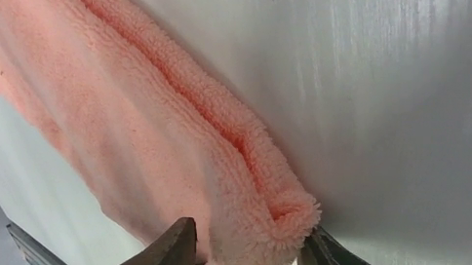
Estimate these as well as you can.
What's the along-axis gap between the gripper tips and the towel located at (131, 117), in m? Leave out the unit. 0.040
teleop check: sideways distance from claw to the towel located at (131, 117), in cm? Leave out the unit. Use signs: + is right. -4.4
